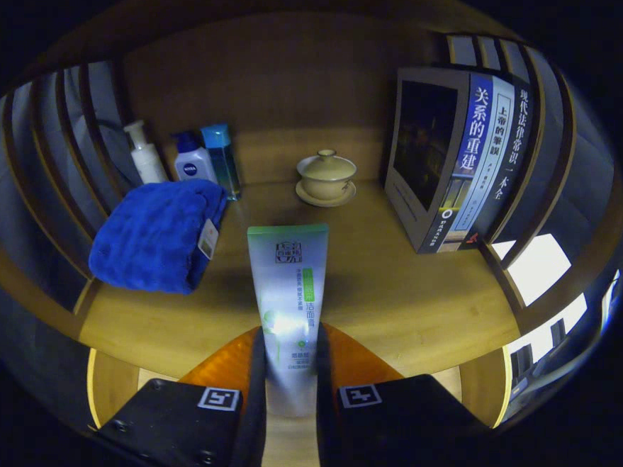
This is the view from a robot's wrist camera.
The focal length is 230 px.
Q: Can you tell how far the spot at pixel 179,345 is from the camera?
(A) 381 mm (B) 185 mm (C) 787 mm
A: (B) 185 mm
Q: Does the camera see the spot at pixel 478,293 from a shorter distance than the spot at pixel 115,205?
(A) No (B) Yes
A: (B) Yes
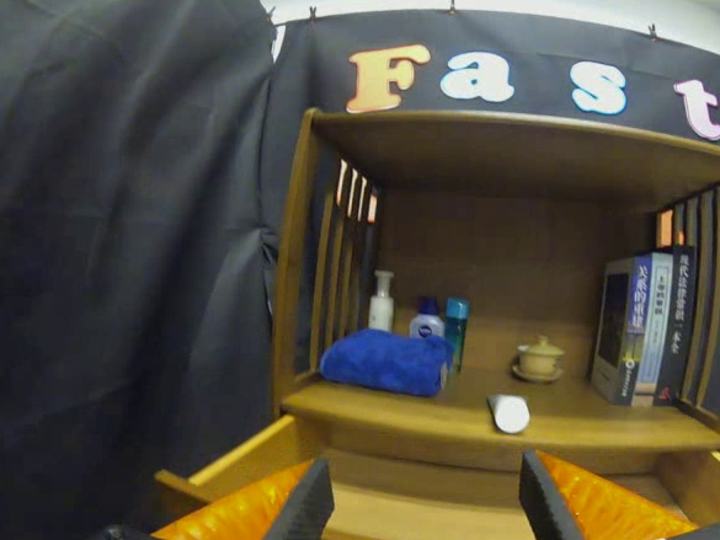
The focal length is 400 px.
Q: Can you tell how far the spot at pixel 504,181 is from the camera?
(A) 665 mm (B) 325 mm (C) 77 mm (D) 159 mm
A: (A) 665 mm
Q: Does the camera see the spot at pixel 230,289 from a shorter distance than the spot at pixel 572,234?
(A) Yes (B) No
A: (B) No
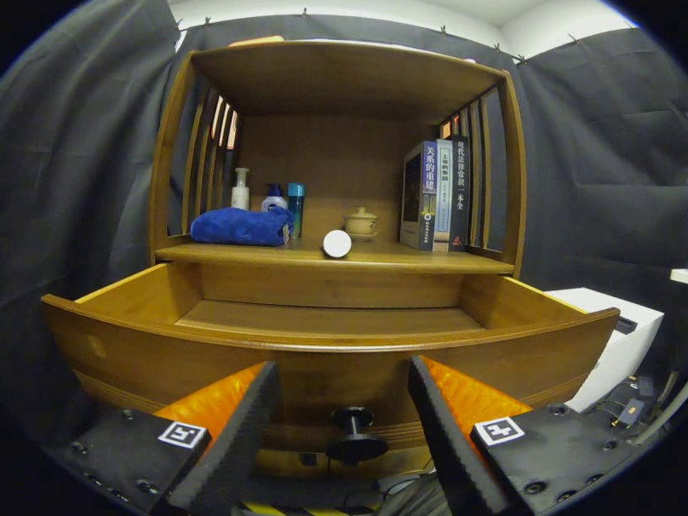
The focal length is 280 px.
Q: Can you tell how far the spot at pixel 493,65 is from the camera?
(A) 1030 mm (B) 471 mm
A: (A) 1030 mm
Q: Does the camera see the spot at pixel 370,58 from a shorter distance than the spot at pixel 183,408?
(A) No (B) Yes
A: (A) No
